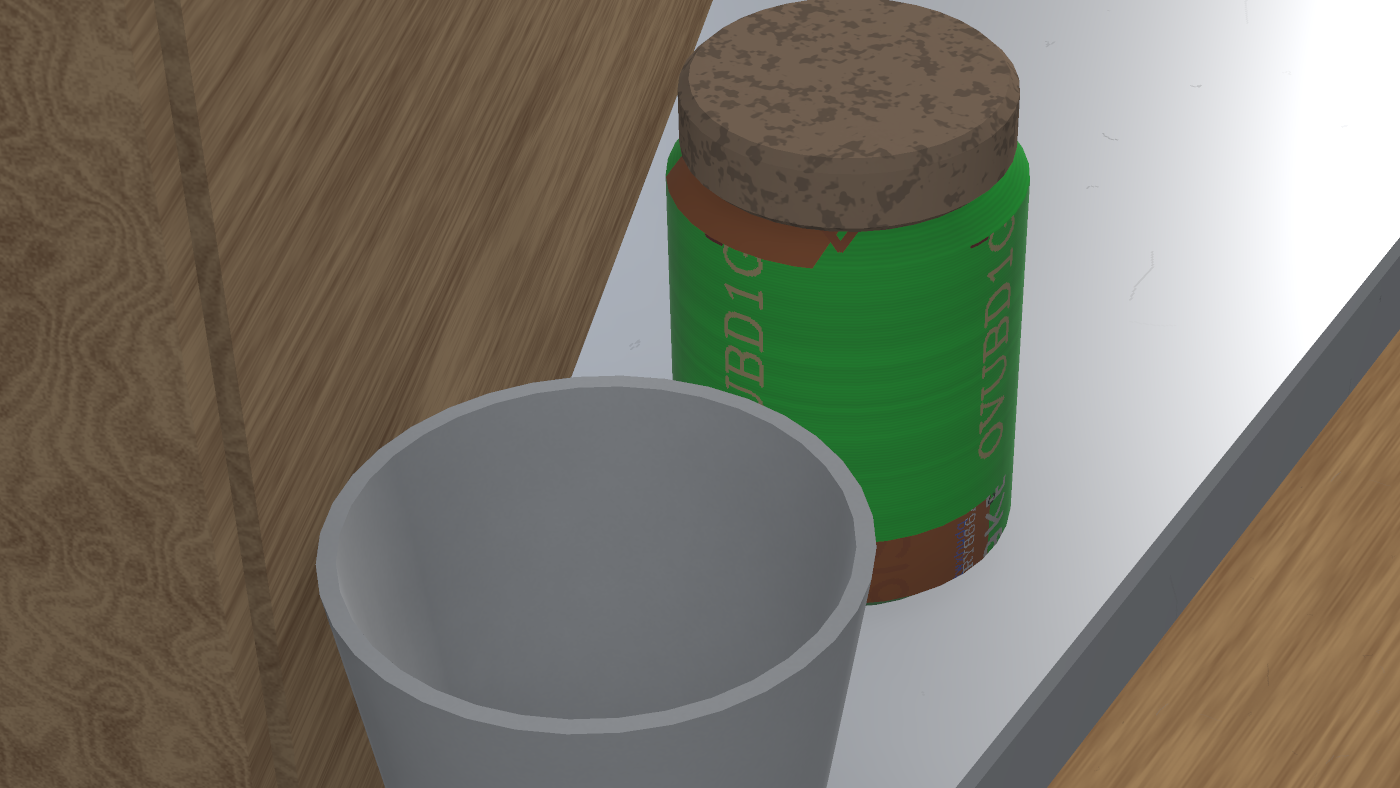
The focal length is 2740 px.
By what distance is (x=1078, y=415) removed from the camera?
0.577m

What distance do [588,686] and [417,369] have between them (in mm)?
62

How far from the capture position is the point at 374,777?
1.518ft

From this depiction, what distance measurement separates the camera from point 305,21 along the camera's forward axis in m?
0.389

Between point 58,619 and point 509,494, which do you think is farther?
point 509,494

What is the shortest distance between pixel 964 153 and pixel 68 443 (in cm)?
17.1

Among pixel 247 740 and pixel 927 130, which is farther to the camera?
pixel 927 130

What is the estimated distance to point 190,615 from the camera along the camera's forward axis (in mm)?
390

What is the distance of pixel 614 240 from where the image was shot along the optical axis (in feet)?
2.050

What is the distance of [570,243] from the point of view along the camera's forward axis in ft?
1.897

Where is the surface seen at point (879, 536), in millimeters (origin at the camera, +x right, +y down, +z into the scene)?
(34, 27, 511)

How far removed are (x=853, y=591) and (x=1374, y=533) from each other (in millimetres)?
1386

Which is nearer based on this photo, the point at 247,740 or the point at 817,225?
the point at 247,740

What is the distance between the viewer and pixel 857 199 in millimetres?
470

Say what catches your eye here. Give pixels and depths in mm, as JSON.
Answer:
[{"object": "jar", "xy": [861, 258], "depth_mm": 476}]

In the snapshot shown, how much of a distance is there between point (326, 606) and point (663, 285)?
23.0 centimetres

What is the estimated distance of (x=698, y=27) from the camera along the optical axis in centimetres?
70.9

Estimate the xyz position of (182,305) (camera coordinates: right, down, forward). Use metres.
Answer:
(-0.068, -0.012, 0.360)
